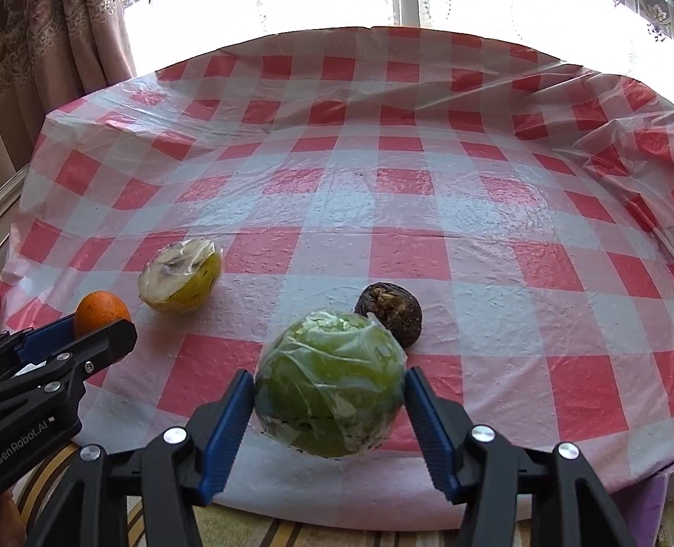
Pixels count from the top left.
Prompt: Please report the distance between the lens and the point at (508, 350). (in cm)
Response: Around 15.6 cm

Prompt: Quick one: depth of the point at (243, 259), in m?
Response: Around 0.232 m

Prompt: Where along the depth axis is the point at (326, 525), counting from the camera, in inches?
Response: Around 4.0 in

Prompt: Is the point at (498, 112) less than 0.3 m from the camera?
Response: No

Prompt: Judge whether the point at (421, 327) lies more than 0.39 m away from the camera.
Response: No

